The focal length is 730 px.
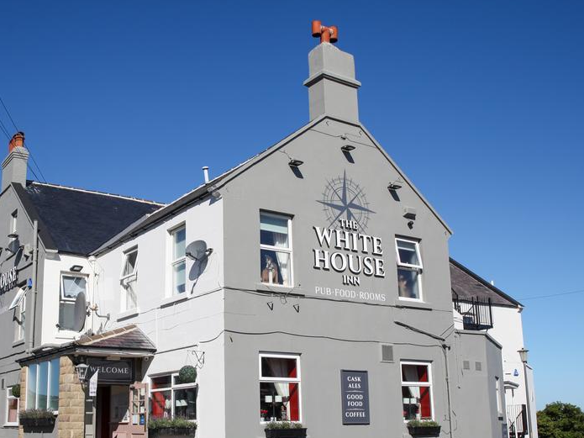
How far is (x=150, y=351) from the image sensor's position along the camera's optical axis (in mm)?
18305

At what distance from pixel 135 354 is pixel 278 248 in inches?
175

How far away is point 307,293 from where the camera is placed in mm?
17589

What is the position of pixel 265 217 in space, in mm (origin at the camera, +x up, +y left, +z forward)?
(37, 621, 17575)

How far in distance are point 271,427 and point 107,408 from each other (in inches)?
257

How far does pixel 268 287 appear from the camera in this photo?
16895 mm

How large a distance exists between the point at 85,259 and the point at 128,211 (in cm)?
489

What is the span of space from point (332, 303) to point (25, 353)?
11897 millimetres

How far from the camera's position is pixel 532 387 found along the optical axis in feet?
114

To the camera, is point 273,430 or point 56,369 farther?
point 56,369

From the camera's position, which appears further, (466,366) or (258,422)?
(466,366)

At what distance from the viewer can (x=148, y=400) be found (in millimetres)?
18171

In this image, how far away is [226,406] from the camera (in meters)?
15.3

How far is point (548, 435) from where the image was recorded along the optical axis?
45.4 m

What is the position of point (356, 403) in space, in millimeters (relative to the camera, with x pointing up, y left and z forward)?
(-4494, -1581, 17669)

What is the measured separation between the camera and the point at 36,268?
24.1 metres

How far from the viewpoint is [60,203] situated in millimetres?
27446

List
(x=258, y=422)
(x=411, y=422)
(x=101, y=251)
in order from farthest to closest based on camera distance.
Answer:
(x=101, y=251) > (x=411, y=422) > (x=258, y=422)

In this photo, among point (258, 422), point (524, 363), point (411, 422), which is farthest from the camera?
point (524, 363)

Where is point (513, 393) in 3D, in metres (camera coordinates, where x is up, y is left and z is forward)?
(-7.48, -9.54, 30.88)

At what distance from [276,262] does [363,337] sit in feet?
10.1

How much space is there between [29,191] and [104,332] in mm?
9790
